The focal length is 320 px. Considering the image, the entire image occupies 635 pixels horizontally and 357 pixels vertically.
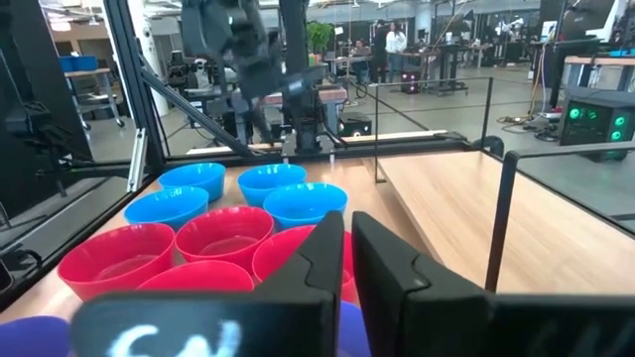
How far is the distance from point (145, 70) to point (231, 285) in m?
0.536

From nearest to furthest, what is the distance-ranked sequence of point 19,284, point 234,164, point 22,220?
point 19,284, point 234,164, point 22,220

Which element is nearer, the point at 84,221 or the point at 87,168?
the point at 84,221

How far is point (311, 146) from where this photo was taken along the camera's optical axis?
732 millimetres

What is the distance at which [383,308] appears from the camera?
7.4 centimetres

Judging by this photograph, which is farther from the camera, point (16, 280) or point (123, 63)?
point (123, 63)

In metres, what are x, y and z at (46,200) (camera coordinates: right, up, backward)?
(-1.775, -0.164, -2.097)

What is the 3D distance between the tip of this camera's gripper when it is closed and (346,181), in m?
0.495

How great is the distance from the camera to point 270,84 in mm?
474

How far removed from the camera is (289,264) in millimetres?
67

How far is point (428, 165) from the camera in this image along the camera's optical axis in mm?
561

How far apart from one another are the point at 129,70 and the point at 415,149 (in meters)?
0.624

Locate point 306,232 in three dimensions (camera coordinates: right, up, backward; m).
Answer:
(-0.012, -0.067, -0.382)

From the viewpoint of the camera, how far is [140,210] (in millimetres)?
474

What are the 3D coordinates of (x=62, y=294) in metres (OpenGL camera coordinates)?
(-0.291, -0.135, -0.365)

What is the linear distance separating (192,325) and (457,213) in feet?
1.349

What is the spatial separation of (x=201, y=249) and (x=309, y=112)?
1.277ft

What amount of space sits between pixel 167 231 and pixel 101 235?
77 millimetres

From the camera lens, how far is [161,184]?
1.811 feet

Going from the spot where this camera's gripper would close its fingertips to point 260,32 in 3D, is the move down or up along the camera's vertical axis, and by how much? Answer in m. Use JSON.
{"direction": "up", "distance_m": 0.218}

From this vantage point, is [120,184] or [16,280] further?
[120,184]

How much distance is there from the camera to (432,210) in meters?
0.412

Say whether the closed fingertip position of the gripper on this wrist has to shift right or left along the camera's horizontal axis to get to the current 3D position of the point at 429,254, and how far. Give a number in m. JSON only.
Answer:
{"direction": "right", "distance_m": 0.118}

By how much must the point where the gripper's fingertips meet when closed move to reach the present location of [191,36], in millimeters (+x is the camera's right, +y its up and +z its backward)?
(-163, 189, -282)

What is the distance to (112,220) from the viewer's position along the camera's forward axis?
52.3cm

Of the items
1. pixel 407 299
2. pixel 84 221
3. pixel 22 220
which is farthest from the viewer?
pixel 22 220

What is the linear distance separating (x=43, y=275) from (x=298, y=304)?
520 millimetres
